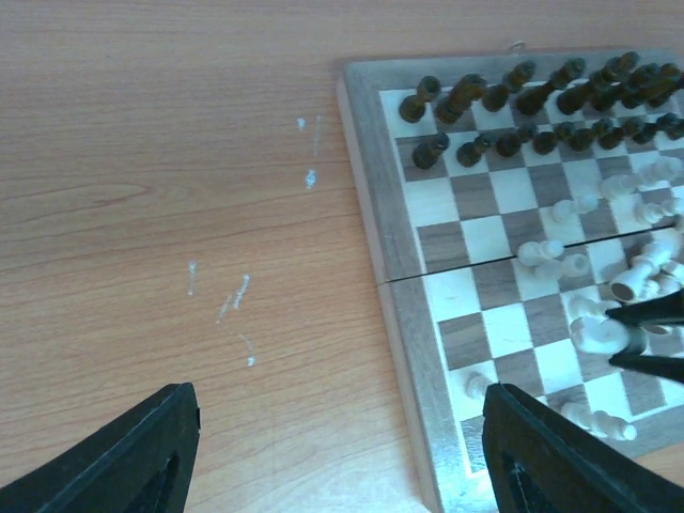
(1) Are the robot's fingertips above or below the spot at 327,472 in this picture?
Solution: above
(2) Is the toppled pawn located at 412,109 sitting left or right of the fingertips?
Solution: right
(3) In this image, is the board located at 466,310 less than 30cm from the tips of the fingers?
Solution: yep
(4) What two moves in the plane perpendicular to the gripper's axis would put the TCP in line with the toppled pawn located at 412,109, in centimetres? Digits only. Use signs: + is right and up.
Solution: (4.4, 4.6)
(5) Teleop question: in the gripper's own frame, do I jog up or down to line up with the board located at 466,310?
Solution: down
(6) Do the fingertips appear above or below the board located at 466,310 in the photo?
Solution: below
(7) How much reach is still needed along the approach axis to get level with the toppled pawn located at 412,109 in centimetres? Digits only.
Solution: 20.3
